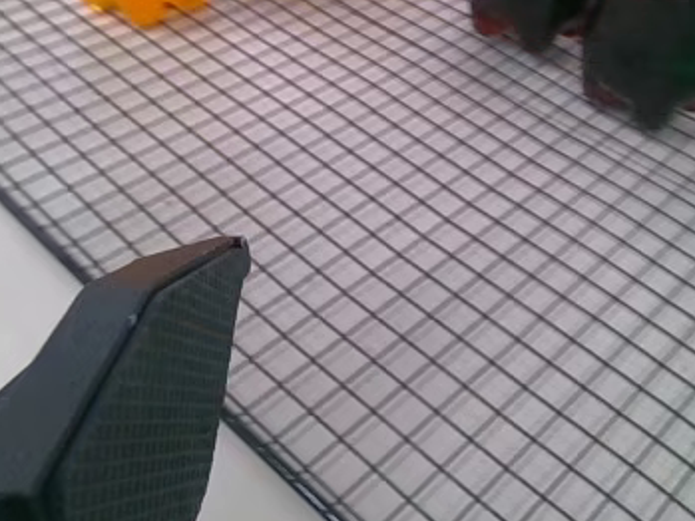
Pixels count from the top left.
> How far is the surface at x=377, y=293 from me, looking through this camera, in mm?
260
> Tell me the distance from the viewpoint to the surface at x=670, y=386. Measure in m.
0.238
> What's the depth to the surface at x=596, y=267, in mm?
271
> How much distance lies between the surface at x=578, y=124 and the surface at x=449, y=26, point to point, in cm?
8.7
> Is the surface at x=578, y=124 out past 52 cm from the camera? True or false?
false
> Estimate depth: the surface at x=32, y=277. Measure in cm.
25.9
